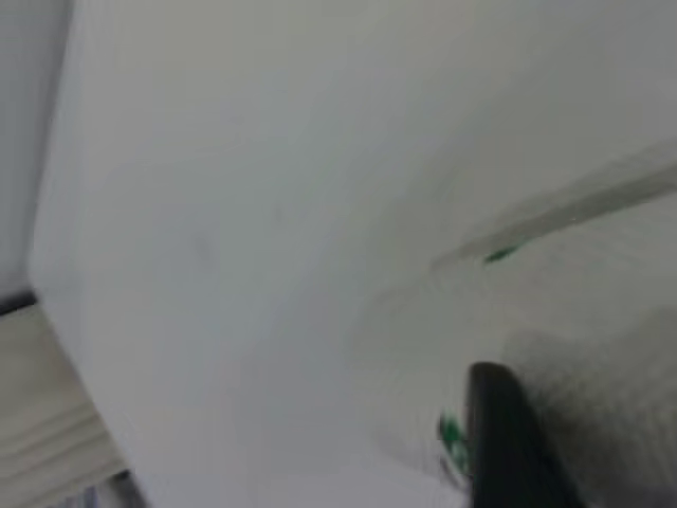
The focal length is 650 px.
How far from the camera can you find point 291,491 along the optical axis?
386 mm

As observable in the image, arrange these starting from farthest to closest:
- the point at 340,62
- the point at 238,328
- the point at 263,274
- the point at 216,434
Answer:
1. the point at 216,434
2. the point at 238,328
3. the point at 263,274
4. the point at 340,62

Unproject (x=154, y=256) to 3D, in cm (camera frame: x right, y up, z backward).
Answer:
(-12.1, 0.3, -41.2)

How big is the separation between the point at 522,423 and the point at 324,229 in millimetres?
193

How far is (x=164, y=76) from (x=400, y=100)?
0.16m

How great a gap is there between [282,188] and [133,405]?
31.2 centimetres

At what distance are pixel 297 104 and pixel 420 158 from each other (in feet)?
0.22

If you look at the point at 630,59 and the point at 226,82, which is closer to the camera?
the point at 630,59

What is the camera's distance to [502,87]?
7.88 inches

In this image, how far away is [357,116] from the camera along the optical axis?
24.9 centimetres

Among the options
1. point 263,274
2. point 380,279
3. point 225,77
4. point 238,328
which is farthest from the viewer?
point 238,328

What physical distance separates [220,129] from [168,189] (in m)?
0.07

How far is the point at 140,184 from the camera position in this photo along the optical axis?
39.4 centimetres

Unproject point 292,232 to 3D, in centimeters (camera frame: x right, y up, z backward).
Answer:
(-2.5, 1.4, -30.2)

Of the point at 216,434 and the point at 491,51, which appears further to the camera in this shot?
the point at 216,434

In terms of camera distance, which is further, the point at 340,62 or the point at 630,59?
the point at 340,62

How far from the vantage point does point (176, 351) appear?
43.7 cm

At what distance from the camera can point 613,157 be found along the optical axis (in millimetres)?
183

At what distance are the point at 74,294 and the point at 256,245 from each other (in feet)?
0.93

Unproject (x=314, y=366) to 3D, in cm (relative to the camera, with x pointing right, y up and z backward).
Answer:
(-1.6, -5.3, -32.6)

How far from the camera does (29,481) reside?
65.0cm

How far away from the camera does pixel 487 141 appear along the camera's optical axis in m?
0.21

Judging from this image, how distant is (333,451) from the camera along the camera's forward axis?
33.8 centimetres
